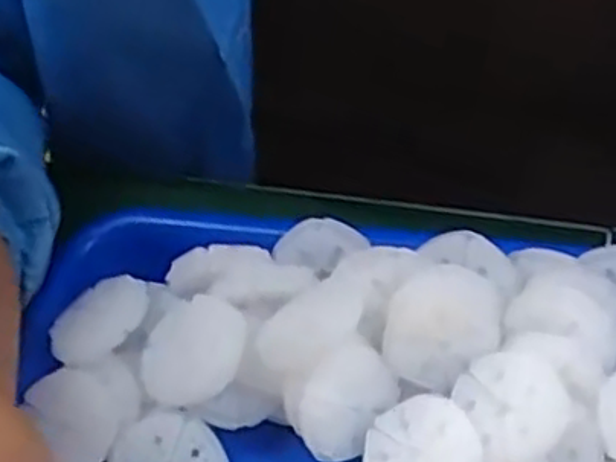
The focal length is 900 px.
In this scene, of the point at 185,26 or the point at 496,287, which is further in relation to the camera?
the point at 185,26

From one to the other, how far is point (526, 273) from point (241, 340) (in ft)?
0.321

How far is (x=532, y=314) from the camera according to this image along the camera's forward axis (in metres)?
0.291

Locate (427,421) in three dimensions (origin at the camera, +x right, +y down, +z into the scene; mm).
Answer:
(37, 59, 275)

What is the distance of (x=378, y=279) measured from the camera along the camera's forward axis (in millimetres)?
300

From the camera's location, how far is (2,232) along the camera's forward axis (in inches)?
12.54

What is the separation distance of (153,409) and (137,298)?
0.040m

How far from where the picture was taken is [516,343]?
0.288 metres

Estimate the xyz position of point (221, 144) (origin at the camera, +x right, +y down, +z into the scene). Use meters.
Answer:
(-0.036, -0.036, 0.381)

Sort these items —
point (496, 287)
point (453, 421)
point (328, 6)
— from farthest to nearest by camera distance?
point (328, 6)
point (496, 287)
point (453, 421)

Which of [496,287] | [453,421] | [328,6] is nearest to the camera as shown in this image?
[453,421]

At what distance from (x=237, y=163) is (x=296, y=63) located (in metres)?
0.058

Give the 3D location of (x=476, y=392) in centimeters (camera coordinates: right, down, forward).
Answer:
(5.3, 5.1, 28.2)

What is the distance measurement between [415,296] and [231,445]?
0.261 feet

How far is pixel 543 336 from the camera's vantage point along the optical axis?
0.928 feet

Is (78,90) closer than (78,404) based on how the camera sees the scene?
No

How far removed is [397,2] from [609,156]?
101 mm

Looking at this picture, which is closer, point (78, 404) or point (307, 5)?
point (78, 404)

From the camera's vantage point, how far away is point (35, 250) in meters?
0.325

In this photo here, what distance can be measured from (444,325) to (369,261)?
3.3cm

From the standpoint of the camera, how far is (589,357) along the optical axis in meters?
0.278

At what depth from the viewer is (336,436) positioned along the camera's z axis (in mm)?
286

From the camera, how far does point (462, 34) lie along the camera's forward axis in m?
0.321
